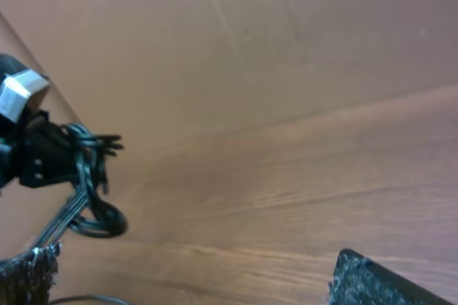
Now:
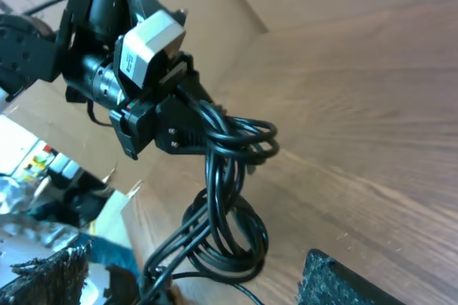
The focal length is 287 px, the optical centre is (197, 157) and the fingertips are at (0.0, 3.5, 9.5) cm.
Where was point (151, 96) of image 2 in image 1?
[16, 137]
